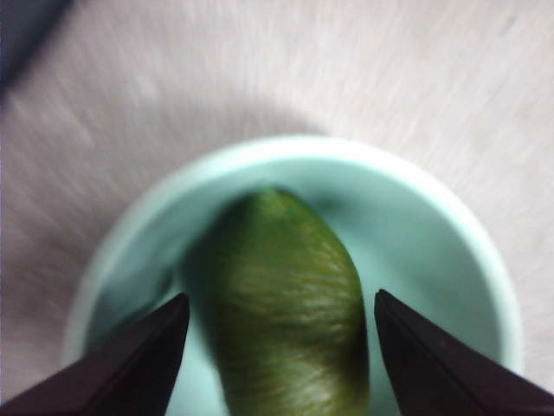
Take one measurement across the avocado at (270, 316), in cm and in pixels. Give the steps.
True span ≈ 4.8 cm
Edges: (205, 338), (360, 286)
Span in the image = √((360 - 205)² + (338 - 286)²) = 163 px
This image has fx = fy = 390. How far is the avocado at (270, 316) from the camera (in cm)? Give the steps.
Distance = focal length · true span / span in the image = 390 · 4.8 / 163 = 11.5 cm
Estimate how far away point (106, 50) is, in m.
0.151
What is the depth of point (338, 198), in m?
0.131
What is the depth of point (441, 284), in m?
0.125
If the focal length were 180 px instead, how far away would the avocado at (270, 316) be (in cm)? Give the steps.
Distance = focal length · true span / span in the image = 180 · 4.8 / 163 = 5.3 cm
